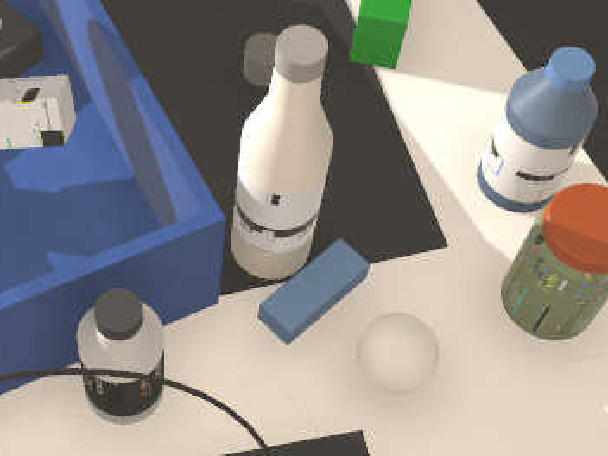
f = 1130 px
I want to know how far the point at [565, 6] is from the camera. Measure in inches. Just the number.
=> 88.5
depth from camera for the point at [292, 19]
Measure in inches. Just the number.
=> 38.6
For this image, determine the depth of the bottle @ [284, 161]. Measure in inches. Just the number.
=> 28.5
